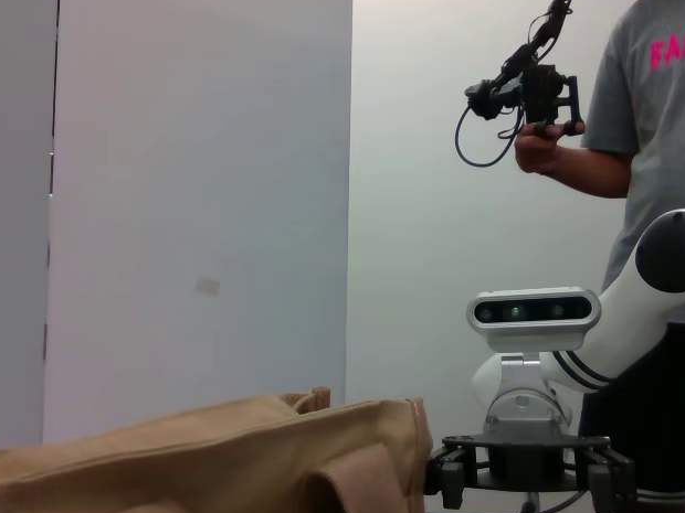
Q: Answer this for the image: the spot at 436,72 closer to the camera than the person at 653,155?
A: No
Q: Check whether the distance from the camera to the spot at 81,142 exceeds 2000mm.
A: No
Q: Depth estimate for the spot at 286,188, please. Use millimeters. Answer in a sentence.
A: The spot at 286,188 appears at a camera distance of 955mm.
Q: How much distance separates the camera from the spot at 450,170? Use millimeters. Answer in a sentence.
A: The range from the camera to the spot at 450,170 is 2103mm.
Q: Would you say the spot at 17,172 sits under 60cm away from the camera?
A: No
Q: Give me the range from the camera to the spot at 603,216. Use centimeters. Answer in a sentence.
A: Measured from the camera, the spot at 603,216 is 197.7cm away.
